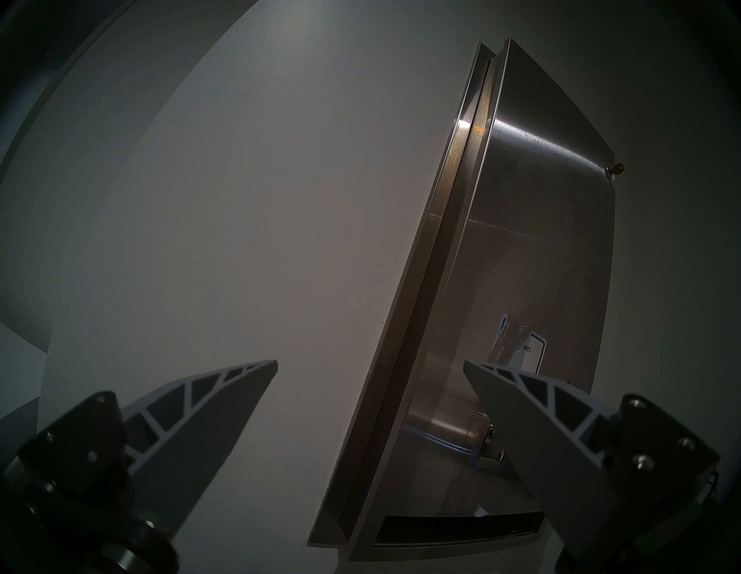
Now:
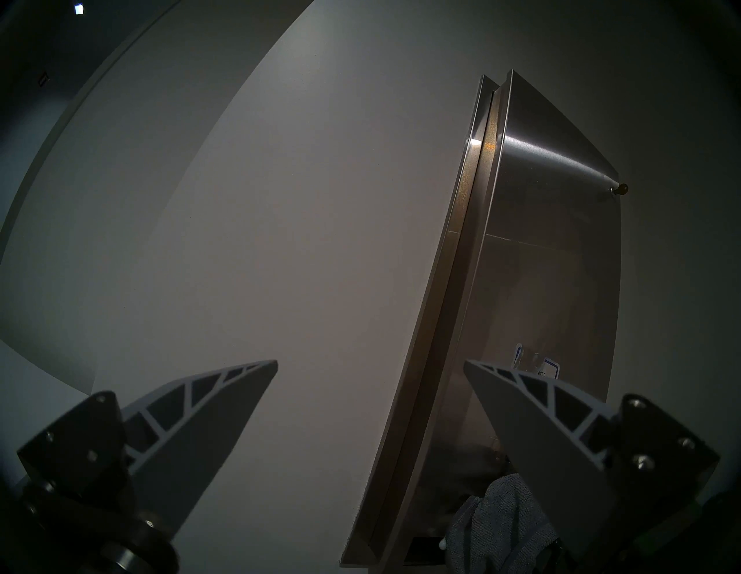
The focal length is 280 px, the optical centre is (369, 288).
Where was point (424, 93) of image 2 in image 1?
[416, 56]
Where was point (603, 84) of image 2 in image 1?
[603, 70]
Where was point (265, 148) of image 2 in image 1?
[241, 101]
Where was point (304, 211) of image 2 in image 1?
[280, 168]
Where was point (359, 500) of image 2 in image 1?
[329, 475]
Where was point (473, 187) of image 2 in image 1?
[462, 155]
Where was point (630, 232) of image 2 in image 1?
[622, 218]
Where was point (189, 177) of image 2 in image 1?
[160, 129]
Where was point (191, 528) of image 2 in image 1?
hidden
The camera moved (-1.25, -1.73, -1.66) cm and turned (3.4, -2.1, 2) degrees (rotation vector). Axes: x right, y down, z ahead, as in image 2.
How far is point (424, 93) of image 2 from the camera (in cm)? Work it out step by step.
Same point in image 1: (416, 56)
Lens distortion: too large to triangulate
Depth by eye ≈ 36.8 cm
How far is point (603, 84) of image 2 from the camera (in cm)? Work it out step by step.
Same point in image 1: (603, 70)
Lens distortion: too large to triangulate
Depth by eye ≈ 62.6 cm
